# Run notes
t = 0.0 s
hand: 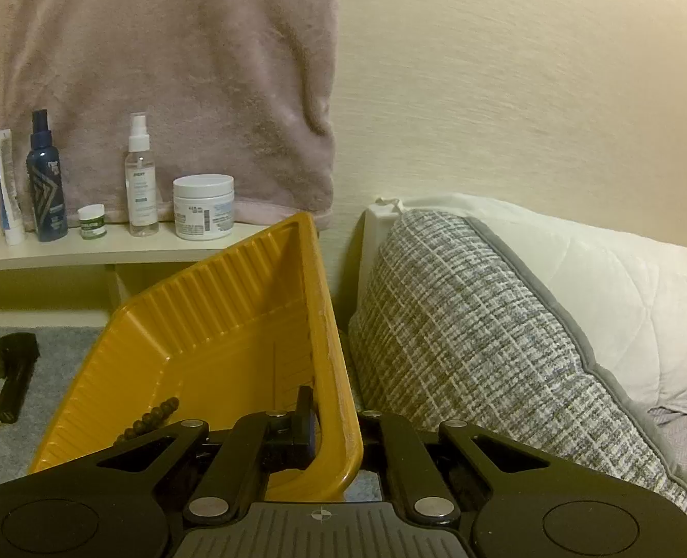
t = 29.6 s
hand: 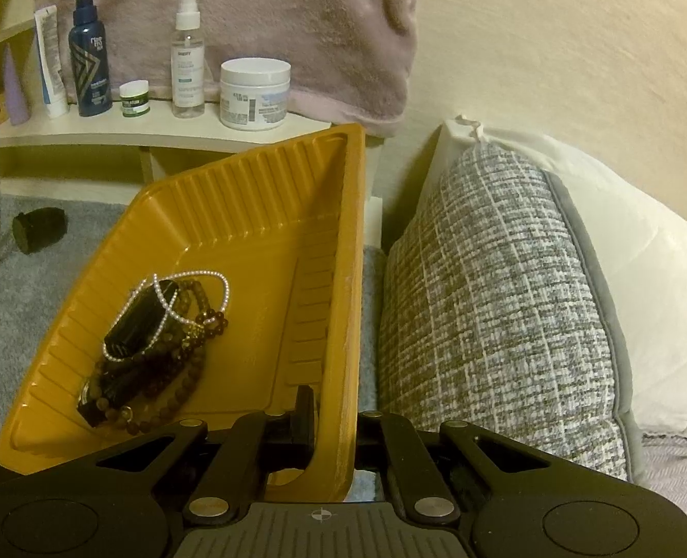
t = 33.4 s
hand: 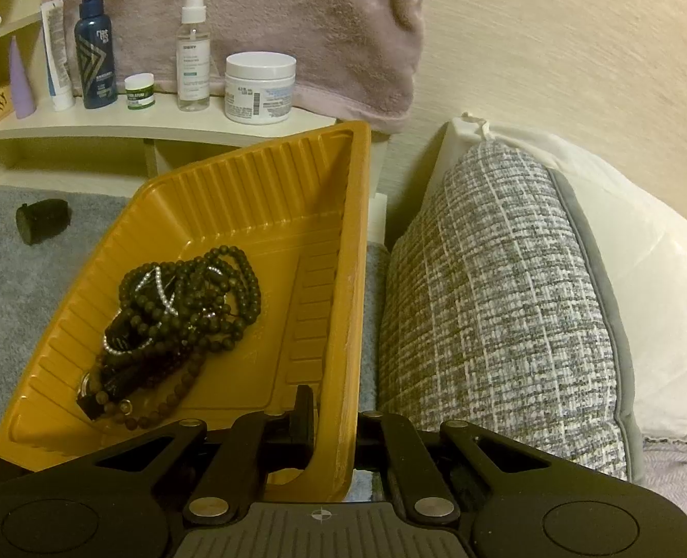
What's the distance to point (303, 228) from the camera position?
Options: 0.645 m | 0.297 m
0.297 m
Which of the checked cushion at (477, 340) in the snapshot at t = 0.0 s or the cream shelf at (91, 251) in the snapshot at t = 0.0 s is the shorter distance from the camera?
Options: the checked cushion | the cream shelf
the checked cushion
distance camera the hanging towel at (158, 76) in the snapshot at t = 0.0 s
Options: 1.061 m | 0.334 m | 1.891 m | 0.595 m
0.334 m
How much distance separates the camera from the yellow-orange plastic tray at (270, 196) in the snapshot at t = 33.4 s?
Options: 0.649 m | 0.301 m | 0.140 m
0.301 m
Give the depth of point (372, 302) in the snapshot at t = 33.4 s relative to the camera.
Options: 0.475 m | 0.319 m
0.319 m
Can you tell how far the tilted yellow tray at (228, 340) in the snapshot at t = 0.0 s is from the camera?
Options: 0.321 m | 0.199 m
0.321 m
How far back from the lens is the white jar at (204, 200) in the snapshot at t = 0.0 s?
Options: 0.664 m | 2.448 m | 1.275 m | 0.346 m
0.346 m
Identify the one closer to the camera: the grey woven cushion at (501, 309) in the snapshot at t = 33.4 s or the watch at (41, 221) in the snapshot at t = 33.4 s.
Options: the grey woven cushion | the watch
the grey woven cushion
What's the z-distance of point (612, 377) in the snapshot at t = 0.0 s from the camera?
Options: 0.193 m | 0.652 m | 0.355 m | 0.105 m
0.193 m
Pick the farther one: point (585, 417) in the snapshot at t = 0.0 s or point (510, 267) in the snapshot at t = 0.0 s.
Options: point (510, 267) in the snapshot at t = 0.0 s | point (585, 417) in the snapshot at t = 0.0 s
point (510, 267) in the snapshot at t = 0.0 s
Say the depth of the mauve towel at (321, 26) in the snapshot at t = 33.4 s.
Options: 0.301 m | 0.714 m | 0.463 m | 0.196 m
0.301 m
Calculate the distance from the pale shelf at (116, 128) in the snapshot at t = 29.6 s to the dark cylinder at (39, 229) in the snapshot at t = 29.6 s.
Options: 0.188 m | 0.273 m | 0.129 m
0.129 m
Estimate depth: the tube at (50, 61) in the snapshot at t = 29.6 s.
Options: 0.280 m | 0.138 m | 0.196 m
0.280 m
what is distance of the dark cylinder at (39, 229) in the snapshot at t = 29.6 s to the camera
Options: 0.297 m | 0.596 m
0.297 m
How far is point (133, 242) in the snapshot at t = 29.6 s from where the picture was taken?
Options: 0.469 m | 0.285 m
0.285 m
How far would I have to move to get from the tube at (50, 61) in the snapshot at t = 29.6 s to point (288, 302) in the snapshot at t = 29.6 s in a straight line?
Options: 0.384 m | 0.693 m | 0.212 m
0.384 m
